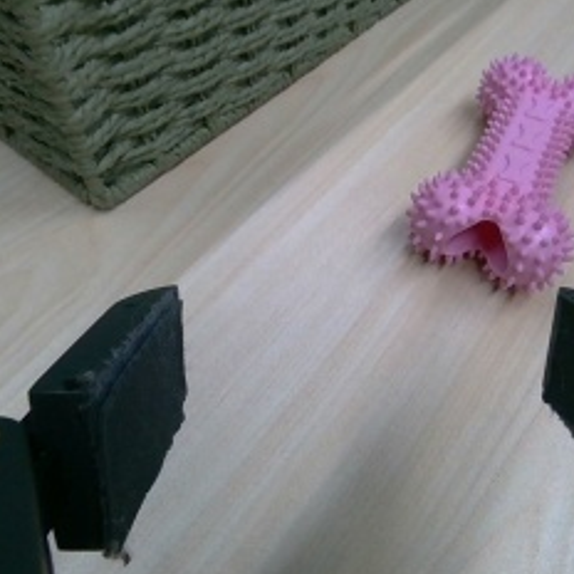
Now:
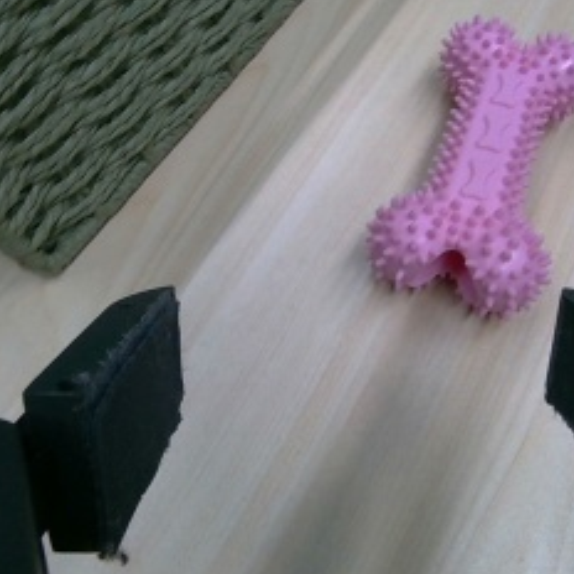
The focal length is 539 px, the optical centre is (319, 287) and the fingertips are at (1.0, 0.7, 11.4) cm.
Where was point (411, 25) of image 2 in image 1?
[453, 66]
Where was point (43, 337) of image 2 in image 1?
[85, 259]
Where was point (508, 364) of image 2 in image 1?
[529, 339]
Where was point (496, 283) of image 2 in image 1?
[528, 248]
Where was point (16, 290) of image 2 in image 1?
[65, 217]
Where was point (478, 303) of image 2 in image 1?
[507, 272]
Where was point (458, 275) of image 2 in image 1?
[488, 252]
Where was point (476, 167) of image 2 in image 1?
[511, 160]
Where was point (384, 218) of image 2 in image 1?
[429, 186]
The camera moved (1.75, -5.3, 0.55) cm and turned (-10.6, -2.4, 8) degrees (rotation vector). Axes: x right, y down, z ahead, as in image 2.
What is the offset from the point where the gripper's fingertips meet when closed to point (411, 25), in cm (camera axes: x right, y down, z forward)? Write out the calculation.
In image 1: (453, 66)
Lens distortion: small
With the camera's turn undone = (453, 66) rotated by (10.6, 2.4, -8) degrees = (449, -86)
Disparity in y = -86 - 25 = -111 px
Pixels from centre = -86 - 287 = -373 px
Depth = (focal length * move down - pixels from centre * move ahead) / disparity = (539 * (-5.3) - (-373) * 0.55) / (-111) = (-2856.7 - (-205.15)) / (-111) = -2651.55 / (-111) = 23.9 cm
Right of the camera = (x - centre x) * depth / focal length = (411 - 319) * 23.9 / 539 = 4.1 cm
Down from the camera = (y - centre y) * depth / focal length = (25 - 287) * 23.9 / 539 = -11.6 cm
From the fingertips = (right, down, depth) - fingertips = (4.1, -11.6, 23.9) - (1.0, 0.7, 11.4) = (3.1, -12.3, 12.5) cm
Would the fingertips close on that exact spot? no
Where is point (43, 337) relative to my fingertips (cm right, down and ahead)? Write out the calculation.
In image 1: (85, 259)
Lens distortion: small
With the camera's turn undone = (85, 259) rotated by (10.6, 2.4, -8) degrees = (98, 190)
Disparity in y = 190 - 337 = -147 px
Pixels from centre = 190 - 287 = -97 px
Depth = (focal length * move down - pixels from centre * move ahead) / disparity = (539 * (-5.3) - (-97) * 0.55) / (-147) = (-2856.7 - (-53.35)) / (-147) = -2803.35 / (-147) = 19.1 cm
Right of the camera = (x - centre x) * depth / focal length = (43 - 319) * 19.1 / 539 = -9.8 cm
Down from the camera = (y - centre y) * depth / focal length = (337 - 287) * 19.1 / 539 = 1.8 cm
From the fingertips = (right, down, depth) - fingertips = (-9.8, 1.8, 19.1) - (1.0, 0.7, 11.4) = (-10.8, 1.1, 7.7) cm
Would the fingertips close on that exact spot? no
